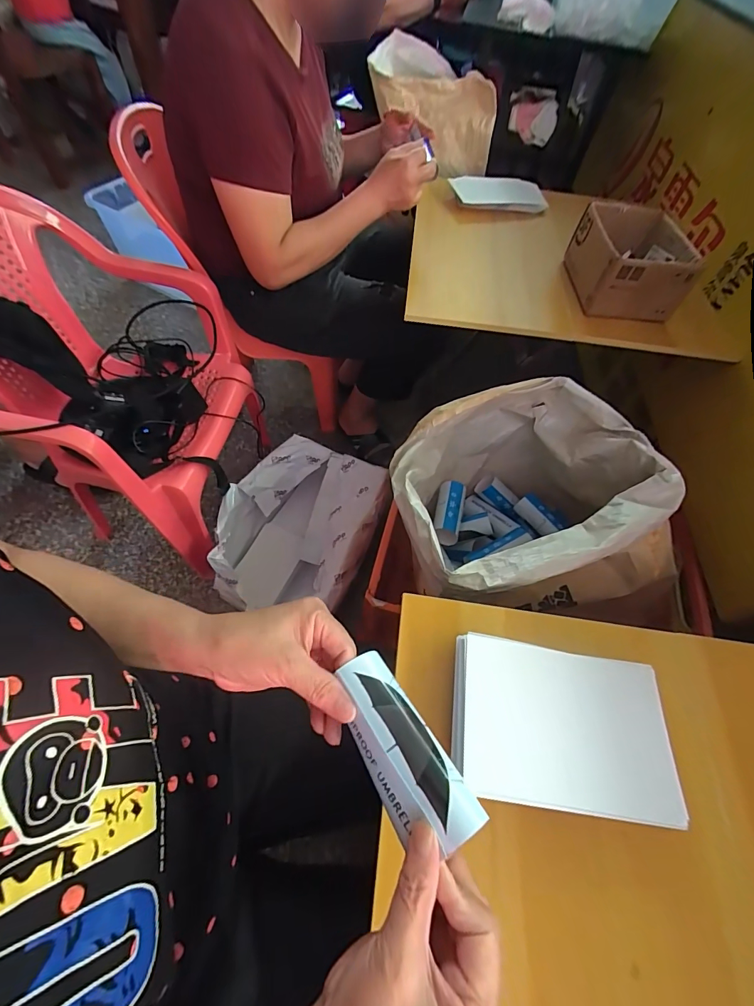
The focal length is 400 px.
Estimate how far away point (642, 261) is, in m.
0.694
